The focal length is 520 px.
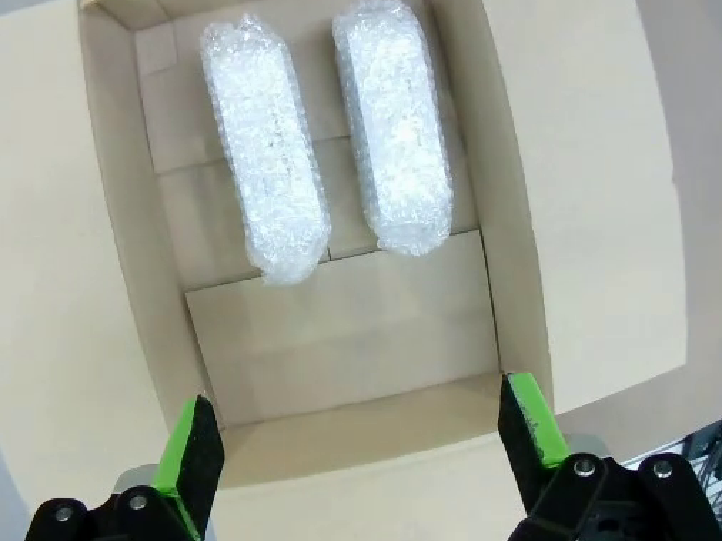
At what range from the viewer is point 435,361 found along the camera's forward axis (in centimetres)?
42.7

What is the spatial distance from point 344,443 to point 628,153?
11.20 inches

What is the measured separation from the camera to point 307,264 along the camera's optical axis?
331 millimetres

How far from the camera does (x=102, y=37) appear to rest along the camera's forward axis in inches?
11.86

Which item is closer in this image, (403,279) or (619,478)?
(619,478)

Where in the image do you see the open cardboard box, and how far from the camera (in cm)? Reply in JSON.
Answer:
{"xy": [346, 334], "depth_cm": 41.6}

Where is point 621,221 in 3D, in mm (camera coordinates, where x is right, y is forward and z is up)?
(174, 313, 31)

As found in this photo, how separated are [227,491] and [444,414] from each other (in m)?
0.169

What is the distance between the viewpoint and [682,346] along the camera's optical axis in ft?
1.098

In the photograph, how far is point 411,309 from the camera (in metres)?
0.417

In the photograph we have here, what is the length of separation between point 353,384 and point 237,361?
0.097m

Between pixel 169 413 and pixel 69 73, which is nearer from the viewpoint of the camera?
pixel 69 73

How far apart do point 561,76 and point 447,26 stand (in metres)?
0.107

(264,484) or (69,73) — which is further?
(264,484)

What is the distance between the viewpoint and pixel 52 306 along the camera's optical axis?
0.920 ft

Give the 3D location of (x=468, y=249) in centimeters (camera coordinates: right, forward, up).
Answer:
(8.7, 41.2, 1.7)

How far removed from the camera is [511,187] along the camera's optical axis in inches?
12.89

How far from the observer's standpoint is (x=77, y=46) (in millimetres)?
266
